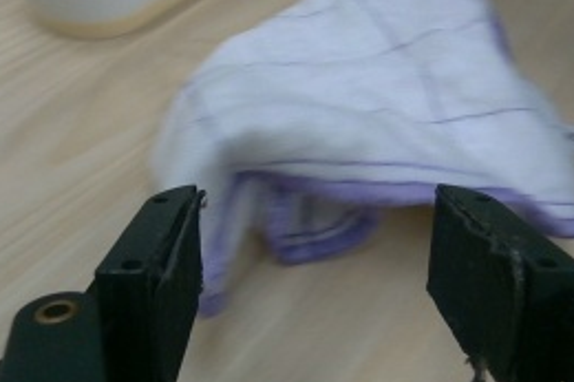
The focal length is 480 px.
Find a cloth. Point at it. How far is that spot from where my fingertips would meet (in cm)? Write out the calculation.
Where the fingertips would meet: pixel (324, 212), depth ≈ 11.2 cm
Cloth: pixel (387, 107), depth ≈ 16.8 cm
Forward = object depth - fingertip depth = 16.8 - 11.2 = 5.6 cm
Right of the fingertips ≈ 2.8 cm
Down from the fingertips ≈ -3.4 cm
Distance = √(forward² + right² + down²) = √(5.6² + 2.8² + (-3.4)²) = 7.1 cm
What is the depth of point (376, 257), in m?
0.170
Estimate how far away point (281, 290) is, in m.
0.159
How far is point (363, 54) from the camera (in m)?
0.193
